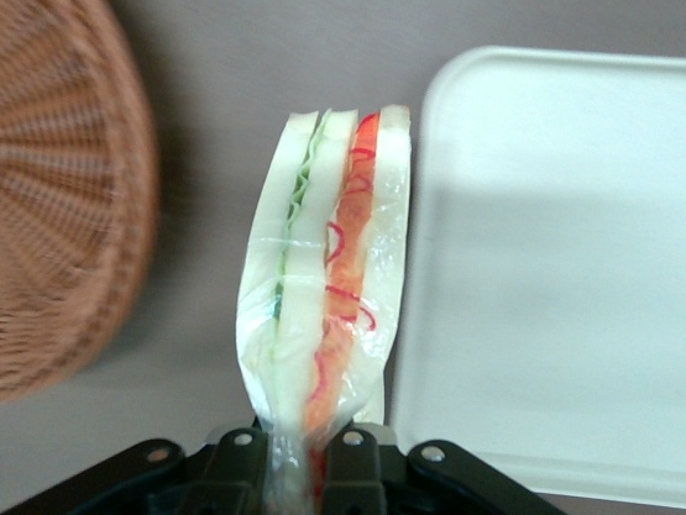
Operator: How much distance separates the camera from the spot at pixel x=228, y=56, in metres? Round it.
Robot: 0.26 metres.
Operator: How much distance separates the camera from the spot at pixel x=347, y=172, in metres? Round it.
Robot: 0.15 metres.
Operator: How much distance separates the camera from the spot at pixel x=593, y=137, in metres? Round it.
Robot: 0.25 metres.
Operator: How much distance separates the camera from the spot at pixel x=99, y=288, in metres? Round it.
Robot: 0.26 metres.
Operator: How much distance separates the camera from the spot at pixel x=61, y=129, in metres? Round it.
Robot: 0.27 metres.
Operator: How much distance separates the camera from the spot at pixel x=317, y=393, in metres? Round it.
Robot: 0.12 metres.
